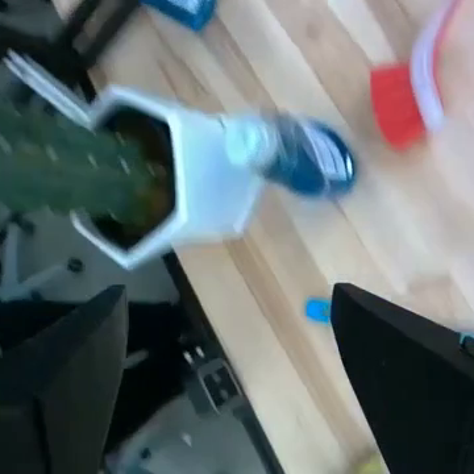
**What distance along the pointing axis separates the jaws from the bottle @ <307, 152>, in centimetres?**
19.3 centimetres

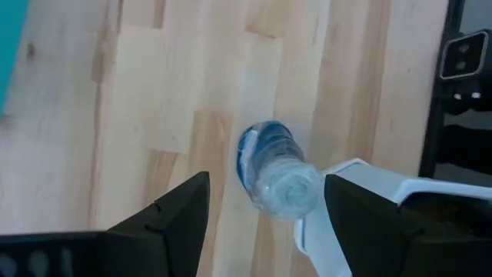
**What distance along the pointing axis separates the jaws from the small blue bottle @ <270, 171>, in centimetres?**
1.9 centimetres

